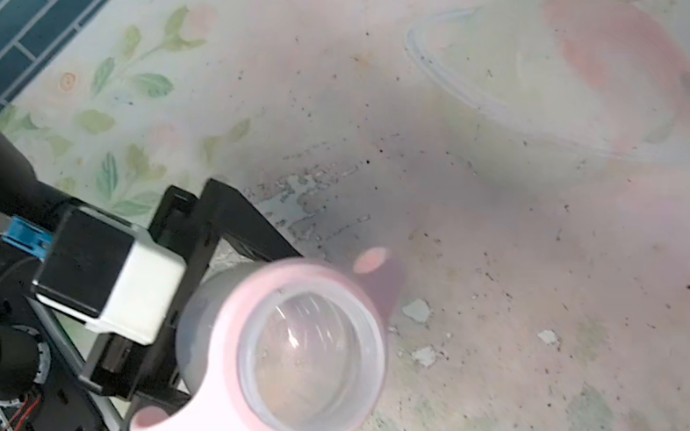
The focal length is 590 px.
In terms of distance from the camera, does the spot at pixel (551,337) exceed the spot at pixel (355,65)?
No
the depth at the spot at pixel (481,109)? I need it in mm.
540 millimeters
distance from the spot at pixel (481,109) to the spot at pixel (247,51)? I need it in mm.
239 millimeters
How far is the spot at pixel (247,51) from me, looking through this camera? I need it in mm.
606 millimeters
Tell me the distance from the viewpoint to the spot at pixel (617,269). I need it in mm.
474 millimeters
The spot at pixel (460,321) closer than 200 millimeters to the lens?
No
